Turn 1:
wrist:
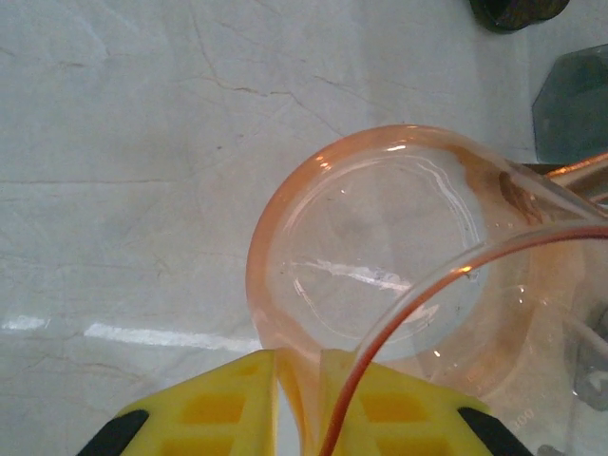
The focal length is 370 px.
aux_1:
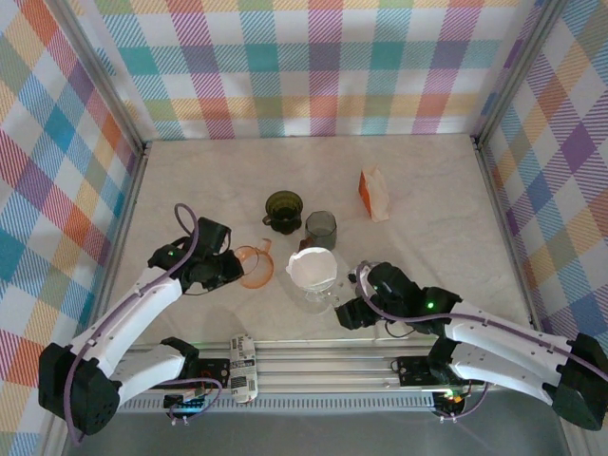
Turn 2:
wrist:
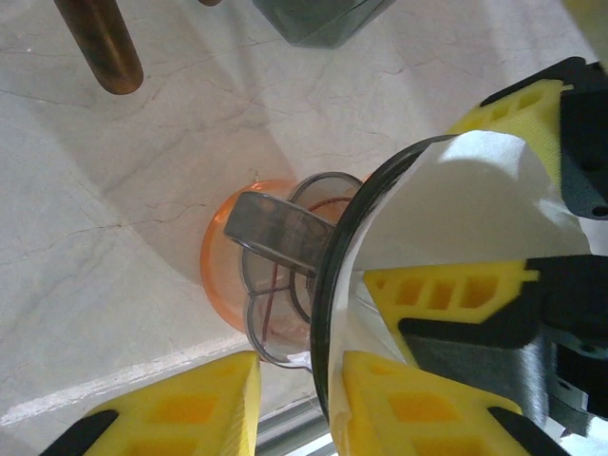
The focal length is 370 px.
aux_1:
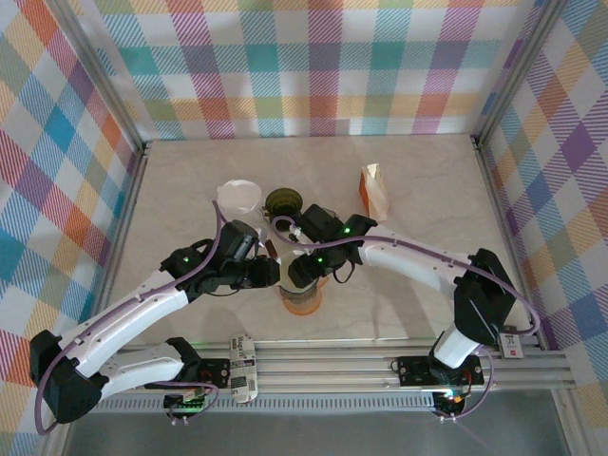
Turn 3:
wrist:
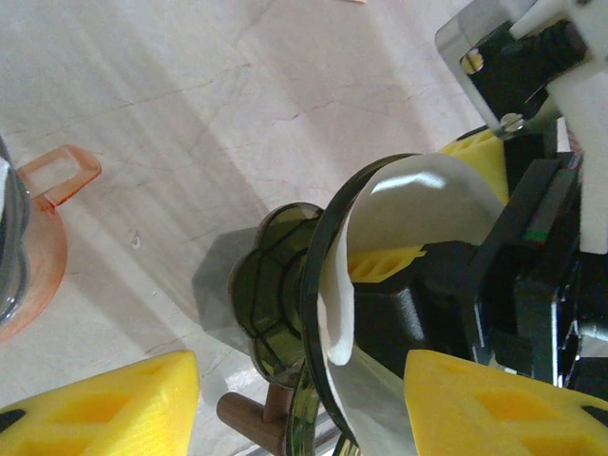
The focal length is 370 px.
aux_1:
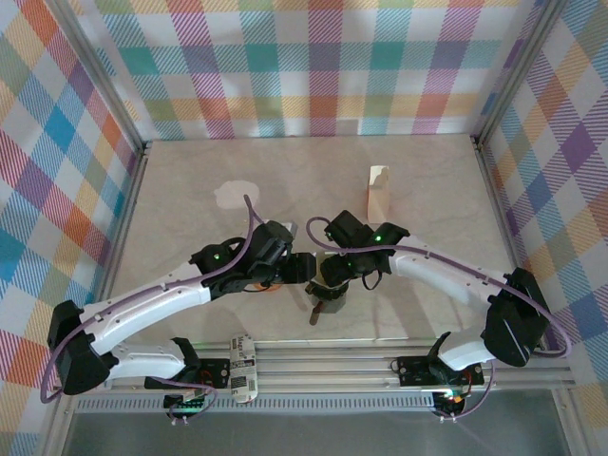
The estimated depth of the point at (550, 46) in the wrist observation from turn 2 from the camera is 40.6 centimetres.
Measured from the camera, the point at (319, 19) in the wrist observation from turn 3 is 33.0 centimetres away.
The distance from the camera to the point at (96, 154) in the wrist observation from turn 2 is 20.7 centimetres.
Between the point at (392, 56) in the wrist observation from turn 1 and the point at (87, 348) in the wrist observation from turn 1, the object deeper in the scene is the point at (392, 56) in the wrist observation from turn 1.
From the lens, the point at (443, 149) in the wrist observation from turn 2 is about 9.6 centimetres away.
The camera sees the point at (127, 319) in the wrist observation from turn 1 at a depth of 17.8 centimetres.
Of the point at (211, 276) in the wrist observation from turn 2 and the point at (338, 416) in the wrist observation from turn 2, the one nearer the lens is the point at (338, 416) in the wrist observation from turn 2.
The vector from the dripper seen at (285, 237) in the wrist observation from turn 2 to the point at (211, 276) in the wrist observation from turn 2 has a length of 15.3 centimetres.
